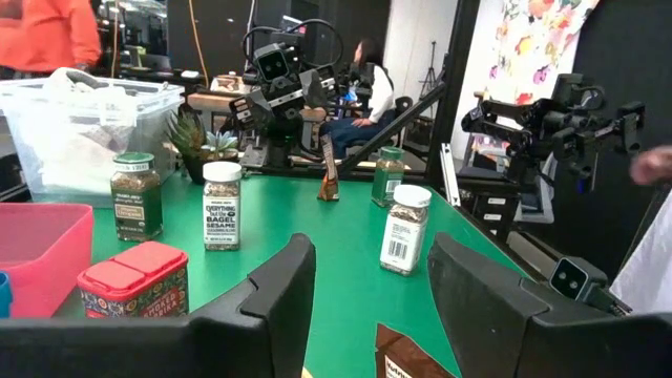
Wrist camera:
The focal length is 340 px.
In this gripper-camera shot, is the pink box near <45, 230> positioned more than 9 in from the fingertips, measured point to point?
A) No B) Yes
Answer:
B
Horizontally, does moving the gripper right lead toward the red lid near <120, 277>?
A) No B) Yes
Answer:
A
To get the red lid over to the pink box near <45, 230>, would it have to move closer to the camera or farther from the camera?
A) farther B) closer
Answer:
A
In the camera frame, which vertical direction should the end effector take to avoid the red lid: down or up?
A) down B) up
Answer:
B
